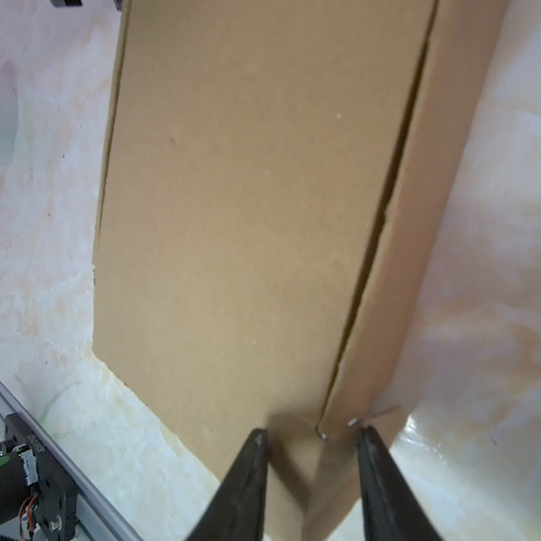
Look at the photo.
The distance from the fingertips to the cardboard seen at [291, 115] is 9 cm.
